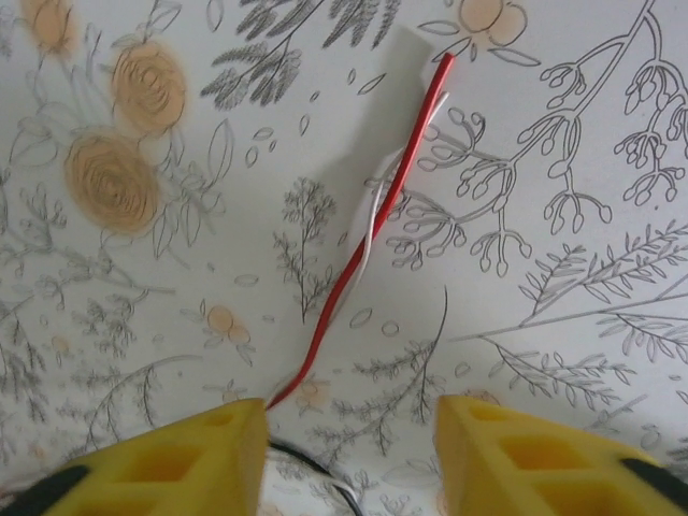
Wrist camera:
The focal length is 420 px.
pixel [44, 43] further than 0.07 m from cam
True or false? true
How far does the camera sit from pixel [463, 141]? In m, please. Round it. 0.12
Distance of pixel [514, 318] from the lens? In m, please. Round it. 0.14
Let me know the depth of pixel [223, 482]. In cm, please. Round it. 6
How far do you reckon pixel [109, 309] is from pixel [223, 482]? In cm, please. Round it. 15
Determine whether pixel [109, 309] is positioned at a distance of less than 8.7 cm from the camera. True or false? false
